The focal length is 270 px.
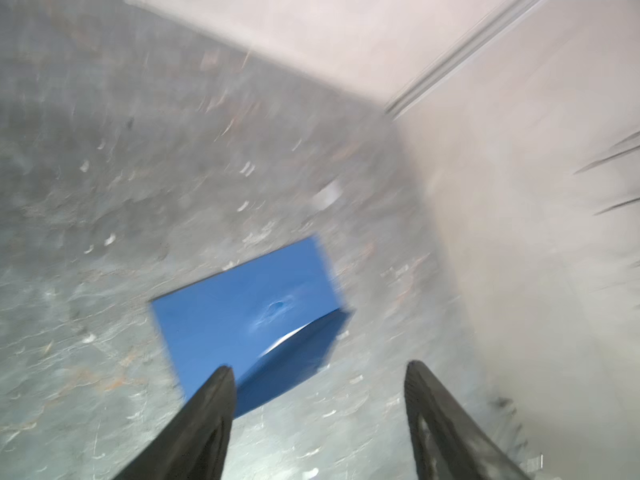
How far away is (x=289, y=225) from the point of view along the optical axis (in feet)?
1.252

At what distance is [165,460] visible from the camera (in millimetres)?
63

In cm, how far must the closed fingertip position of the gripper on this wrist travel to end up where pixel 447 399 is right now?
4.1

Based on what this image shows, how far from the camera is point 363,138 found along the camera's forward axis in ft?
1.896

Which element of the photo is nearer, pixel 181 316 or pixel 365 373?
pixel 181 316

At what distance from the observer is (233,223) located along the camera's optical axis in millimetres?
327

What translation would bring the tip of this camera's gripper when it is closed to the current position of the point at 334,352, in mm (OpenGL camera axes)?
(20, -95, -276)

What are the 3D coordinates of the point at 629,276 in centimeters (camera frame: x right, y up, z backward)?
(52.7, -5.7, -46.0)

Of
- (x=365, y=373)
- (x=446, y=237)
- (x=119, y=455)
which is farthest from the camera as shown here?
(x=446, y=237)

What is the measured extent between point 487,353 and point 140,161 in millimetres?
753

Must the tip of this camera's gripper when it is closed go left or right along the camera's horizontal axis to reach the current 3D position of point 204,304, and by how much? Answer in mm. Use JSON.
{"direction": "left", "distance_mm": 120}

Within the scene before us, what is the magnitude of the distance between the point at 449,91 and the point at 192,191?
648 mm

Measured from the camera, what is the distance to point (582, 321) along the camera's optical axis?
1.674 ft

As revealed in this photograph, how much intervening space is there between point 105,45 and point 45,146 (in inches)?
5.32

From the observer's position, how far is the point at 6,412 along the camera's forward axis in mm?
185

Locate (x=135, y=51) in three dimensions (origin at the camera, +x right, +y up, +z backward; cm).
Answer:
(-21.8, 20.8, -30.6)

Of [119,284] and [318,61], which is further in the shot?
[318,61]

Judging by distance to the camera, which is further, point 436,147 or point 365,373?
point 436,147

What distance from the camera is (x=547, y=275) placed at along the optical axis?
1.782 feet

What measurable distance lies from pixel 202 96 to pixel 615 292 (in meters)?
0.735

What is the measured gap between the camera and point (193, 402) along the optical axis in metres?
0.079

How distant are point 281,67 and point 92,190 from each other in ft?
1.184

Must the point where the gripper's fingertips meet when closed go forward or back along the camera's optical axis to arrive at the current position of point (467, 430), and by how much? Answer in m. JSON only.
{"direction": "back", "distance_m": 0.026}

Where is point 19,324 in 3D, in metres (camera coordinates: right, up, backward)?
(-0.220, -0.058, -0.198)

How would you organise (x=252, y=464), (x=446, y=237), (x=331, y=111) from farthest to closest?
(x=446, y=237) > (x=331, y=111) > (x=252, y=464)

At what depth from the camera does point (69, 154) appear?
24.2 cm

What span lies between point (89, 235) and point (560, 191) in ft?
2.395
